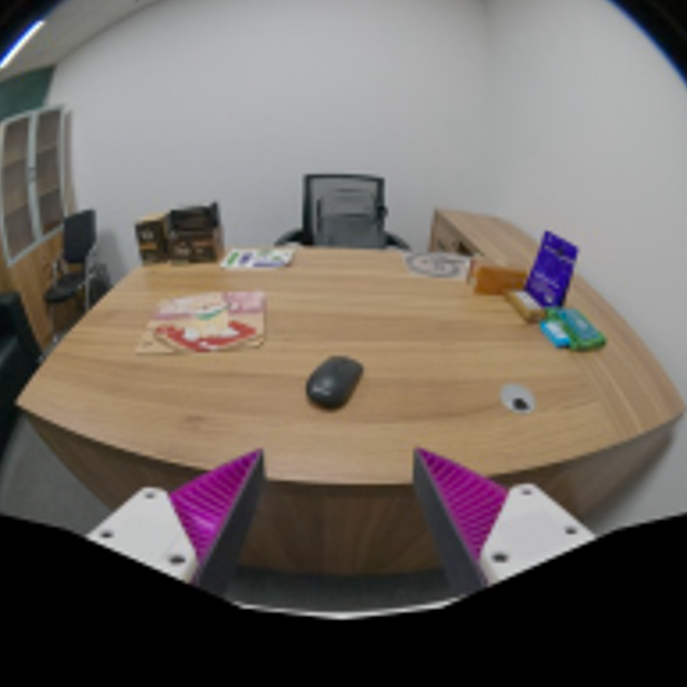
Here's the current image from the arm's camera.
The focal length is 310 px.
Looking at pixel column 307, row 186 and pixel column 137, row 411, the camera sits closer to pixel column 137, row 411.
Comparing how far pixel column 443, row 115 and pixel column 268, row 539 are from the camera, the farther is pixel column 443, row 115.
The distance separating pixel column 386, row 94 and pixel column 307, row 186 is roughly 2.7 feet.
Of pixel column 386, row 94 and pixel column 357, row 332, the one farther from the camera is pixel column 386, row 94.
